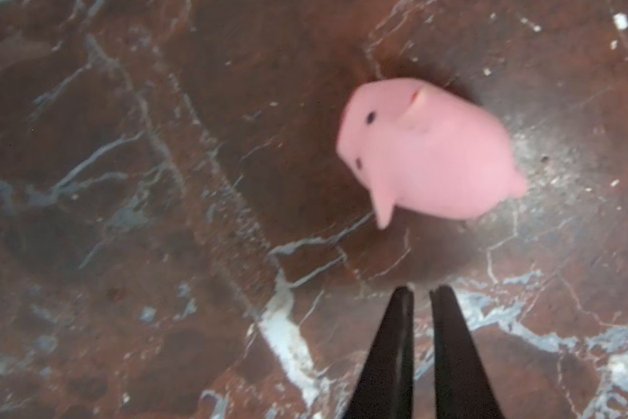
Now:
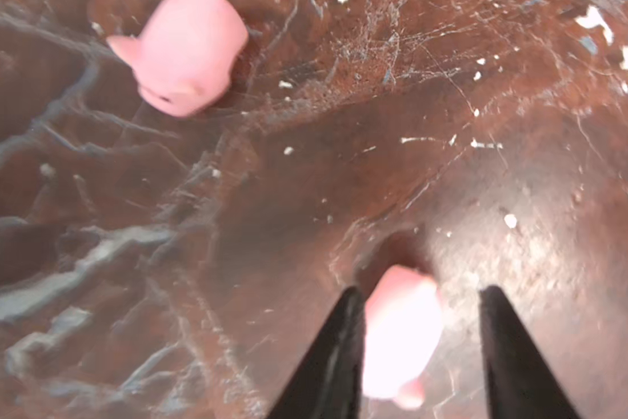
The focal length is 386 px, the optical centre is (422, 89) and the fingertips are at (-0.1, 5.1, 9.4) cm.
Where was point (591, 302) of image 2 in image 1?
out of view
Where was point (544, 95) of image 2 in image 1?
out of view
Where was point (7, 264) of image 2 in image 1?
out of view
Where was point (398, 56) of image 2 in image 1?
out of view
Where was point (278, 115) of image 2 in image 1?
out of view
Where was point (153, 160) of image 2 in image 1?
out of view
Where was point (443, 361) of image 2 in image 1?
[508, 193]
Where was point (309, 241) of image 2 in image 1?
[339, 11]
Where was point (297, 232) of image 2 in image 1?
out of view
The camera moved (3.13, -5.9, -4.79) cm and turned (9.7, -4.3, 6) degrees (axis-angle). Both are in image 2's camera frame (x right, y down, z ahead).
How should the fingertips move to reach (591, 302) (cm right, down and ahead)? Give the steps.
In image 1: out of view, so can't triangulate
Depth by eye ≈ 16.5 cm
Right of the camera ≈ 7.3 cm
Down from the camera ≈ 8.5 cm
Offset = (right, down, depth) - fingertips = (7.3, 8.5, 16.5) - (-0.1, 5.1, 9.4) = (7.4, 3.4, 7.1) cm
Between the fingers? no
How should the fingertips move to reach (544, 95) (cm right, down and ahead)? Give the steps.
In image 1: out of view, so can't triangulate
Depth by eye ≈ 16.6 cm
Right of the camera = (x - centre x) · depth / focal length = (544 - 422) · 16.6 / 386 = 5.2 cm
Down from the camera = (y - centre y) · depth / focal length = (95 - 89) · 16.6 / 386 = 0.3 cm
Offset = (right, down, depth) - fingertips = (5.2, 0.3, 16.6) - (-0.1, 5.1, 9.4) = (5.3, -4.8, 7.2) cm
Between the fingers? no
